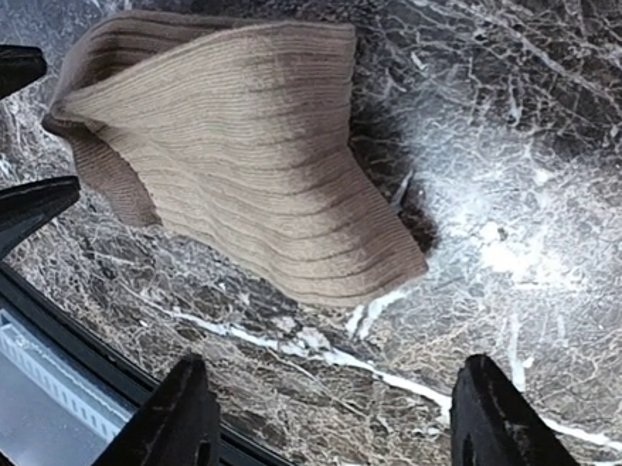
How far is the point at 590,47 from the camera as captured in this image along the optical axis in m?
0.110

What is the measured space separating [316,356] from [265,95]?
0.125m

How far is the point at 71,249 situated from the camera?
25.2 centimetres

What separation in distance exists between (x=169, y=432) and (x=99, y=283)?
21.8 centimetres

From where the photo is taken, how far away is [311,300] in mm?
138

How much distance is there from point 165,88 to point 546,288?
5.19 inches

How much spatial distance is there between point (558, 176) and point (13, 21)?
0.253 meters

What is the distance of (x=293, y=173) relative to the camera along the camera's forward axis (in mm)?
123

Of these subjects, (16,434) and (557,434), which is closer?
(557,434)

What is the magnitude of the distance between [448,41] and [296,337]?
13.3cm

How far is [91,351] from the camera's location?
0.965 ft

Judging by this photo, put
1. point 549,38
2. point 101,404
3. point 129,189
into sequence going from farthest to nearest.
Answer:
1. point 101,404
2. point 129,189
3. point 549,38

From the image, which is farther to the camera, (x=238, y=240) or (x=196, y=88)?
(x=238, y=240)

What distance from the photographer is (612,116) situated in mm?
115

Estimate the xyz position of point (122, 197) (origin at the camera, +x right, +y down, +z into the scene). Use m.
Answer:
(-0.078, -0.014, 0.191)

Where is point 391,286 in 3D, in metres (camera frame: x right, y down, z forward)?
(0.023, 0.015, 0.137)

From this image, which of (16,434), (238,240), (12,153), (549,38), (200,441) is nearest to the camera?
(200,441)

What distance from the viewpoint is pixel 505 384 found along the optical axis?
6.6 centimetres

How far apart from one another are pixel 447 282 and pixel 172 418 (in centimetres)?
12.0

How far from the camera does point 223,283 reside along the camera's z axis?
0.207m

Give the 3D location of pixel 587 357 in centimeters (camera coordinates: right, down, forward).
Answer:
(9.7, 4.5, 14.9)

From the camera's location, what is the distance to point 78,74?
16.3 centimetres

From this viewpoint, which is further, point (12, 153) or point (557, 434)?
point (12, 153)
